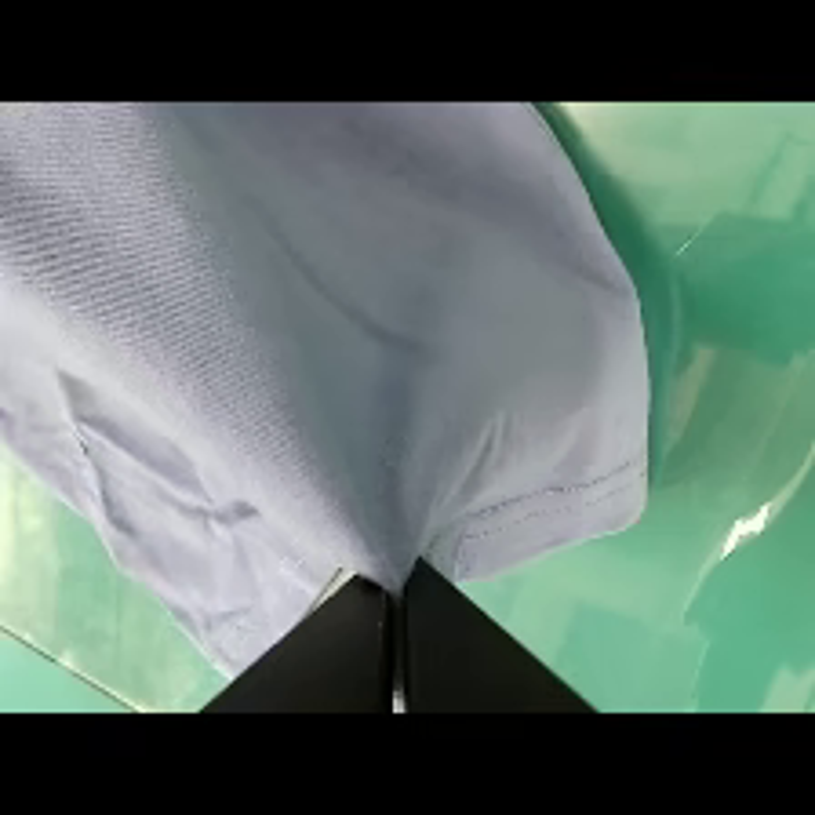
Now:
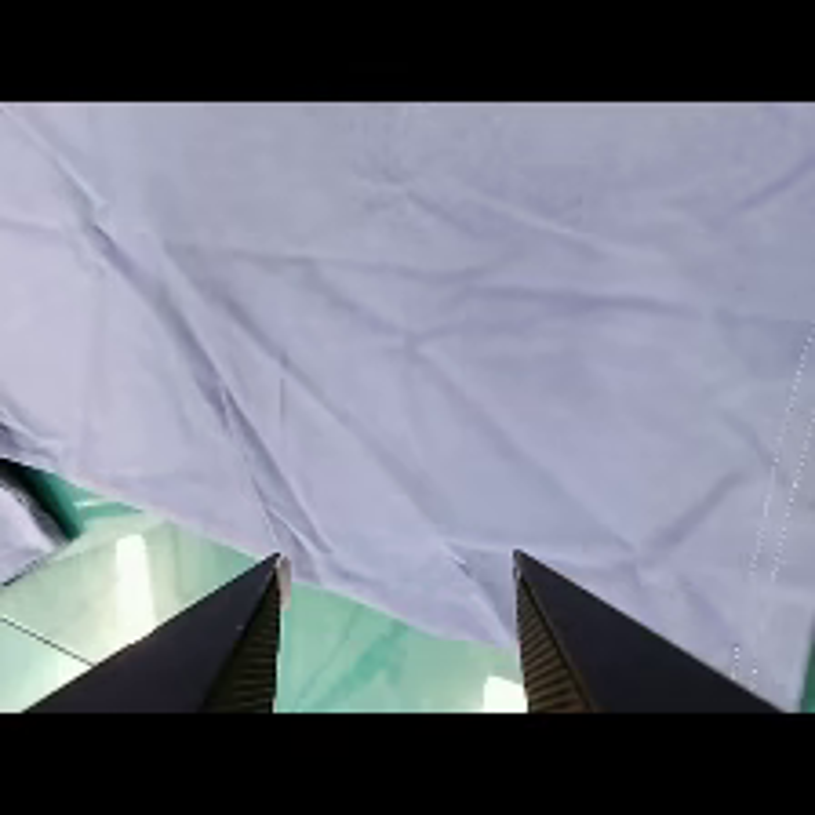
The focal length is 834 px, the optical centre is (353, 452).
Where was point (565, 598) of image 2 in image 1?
on the gripper
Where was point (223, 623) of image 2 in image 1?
on the gripper
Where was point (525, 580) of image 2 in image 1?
on the gripper
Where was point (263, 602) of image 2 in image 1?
on the gripper
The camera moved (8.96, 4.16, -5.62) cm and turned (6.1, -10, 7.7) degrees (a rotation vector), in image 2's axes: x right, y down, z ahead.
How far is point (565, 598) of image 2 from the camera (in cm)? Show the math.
Same point in image 1: it moves with the camera, so can't triangulate
Estimated depth ≈ 13.9 cm
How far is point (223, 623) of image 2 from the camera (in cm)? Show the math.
Same point in image 1: it moves with the camera, so can't triangulate
Estimated depth ≈ 13.2 cm
